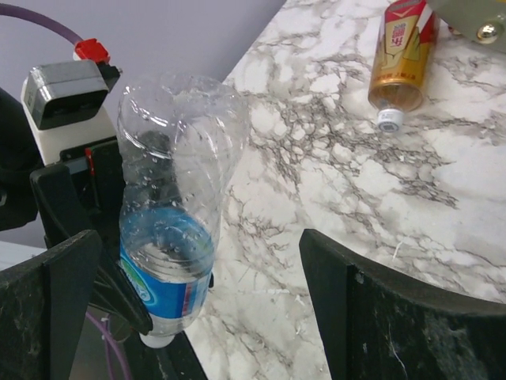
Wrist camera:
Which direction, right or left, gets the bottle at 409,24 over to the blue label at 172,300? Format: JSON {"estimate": "left"}
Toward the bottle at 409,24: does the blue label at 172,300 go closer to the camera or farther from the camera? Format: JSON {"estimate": "farther"}
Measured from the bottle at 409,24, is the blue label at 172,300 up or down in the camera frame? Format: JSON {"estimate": "down"}
